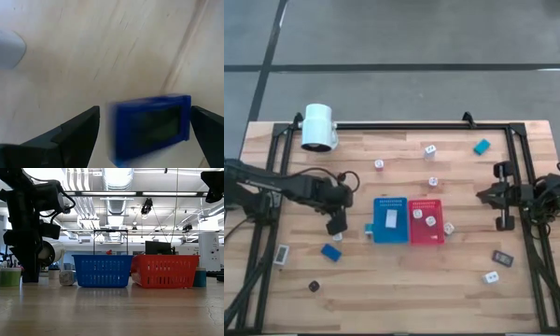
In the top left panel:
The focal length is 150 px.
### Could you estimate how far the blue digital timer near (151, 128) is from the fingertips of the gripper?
I'd put it at 1.2 centimetres.

